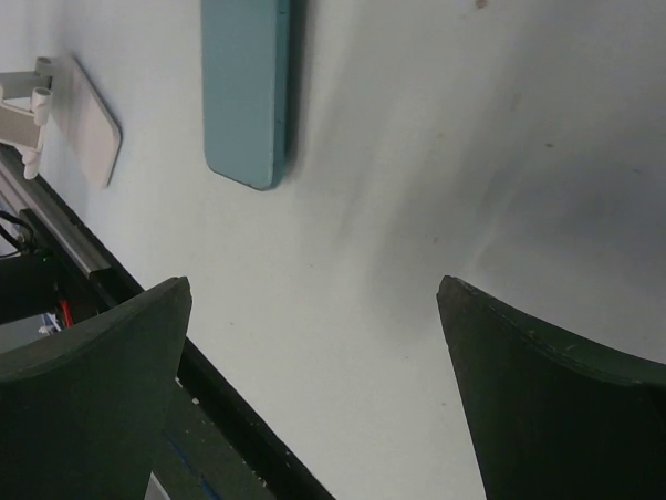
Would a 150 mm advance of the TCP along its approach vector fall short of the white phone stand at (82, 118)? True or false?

true

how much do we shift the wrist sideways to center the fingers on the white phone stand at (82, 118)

left by 191 mm

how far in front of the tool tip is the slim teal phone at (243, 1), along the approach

131 mm

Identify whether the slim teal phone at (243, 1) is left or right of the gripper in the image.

left

